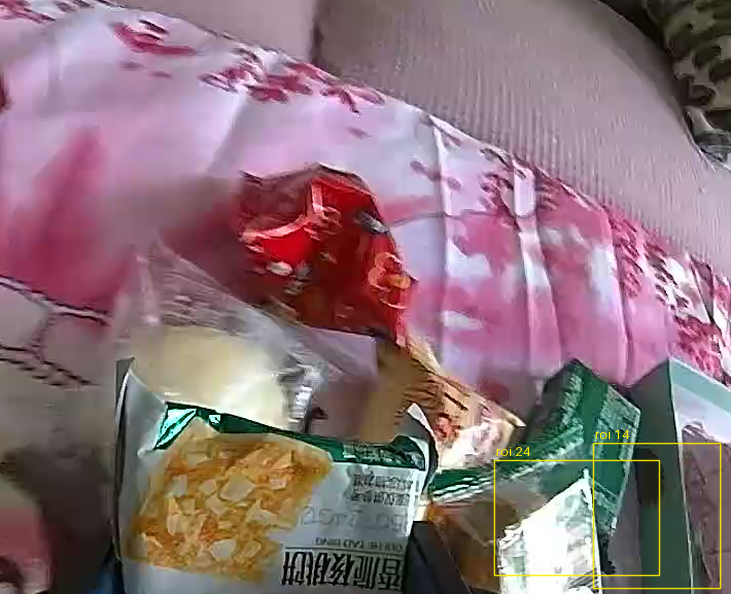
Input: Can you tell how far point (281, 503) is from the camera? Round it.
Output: The camera is 10 centimeters from point (281, 503).
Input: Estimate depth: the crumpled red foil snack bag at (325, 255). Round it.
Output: I'd estimate 21 centimeters.
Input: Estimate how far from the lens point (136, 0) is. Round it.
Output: About 35 centimeters.
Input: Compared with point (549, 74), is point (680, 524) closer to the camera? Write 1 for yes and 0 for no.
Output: 1
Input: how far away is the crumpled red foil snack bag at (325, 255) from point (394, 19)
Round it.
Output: It comes to 33 centimeters.
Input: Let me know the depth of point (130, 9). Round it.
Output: Depth: 32 centimeters.
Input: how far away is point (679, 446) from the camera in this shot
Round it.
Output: The camera is 25 centimeters from point (679, 446).
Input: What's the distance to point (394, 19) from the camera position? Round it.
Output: Roughly 47 centimeters from the viewpoint.
